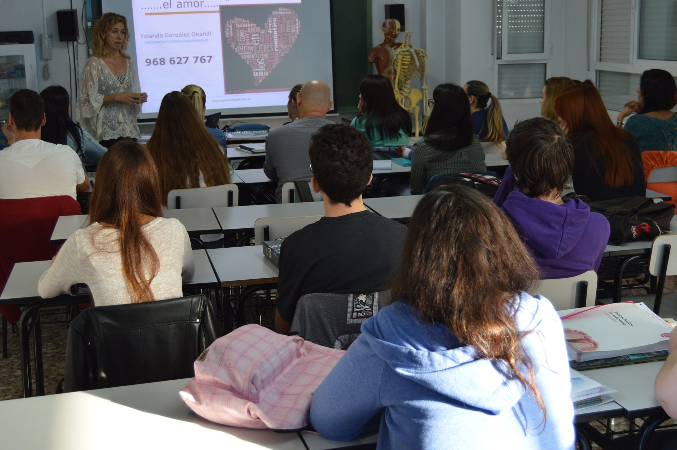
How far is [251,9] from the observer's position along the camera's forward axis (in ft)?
23.5

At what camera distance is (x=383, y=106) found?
526 centimetres

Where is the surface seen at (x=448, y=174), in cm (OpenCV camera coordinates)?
(58, -26, 366)

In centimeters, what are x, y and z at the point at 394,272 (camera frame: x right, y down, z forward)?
(11, 9, 133)

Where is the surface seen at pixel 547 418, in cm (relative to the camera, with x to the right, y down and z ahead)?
(39, 36, 131)

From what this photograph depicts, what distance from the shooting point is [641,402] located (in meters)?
1.65

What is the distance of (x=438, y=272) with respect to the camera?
121cm

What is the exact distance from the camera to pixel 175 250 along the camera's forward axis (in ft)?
7.52

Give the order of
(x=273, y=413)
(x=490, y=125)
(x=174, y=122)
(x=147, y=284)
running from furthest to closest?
(x=490, y=125) > (x=174, y=122) > (x=147, y=284) > (x=273, y=413)

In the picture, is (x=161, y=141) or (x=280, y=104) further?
(x=280, y=104)

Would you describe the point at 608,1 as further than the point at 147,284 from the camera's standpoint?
Yes

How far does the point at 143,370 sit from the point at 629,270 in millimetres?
2220

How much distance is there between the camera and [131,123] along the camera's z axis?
18.2 feet

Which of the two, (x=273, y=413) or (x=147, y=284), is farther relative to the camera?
(x=147, y=284)

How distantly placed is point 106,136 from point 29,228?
2147 millimetres

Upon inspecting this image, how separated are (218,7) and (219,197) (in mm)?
3832

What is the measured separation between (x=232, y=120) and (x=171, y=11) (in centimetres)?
124

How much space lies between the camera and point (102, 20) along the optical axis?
205 inches

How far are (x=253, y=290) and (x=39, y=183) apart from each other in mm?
1444

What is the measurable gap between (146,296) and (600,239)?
1.57m

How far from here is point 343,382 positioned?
1.33 m

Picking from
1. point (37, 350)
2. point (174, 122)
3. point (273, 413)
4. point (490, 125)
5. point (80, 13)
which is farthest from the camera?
point (80, 13)

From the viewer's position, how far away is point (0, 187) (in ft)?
11.4
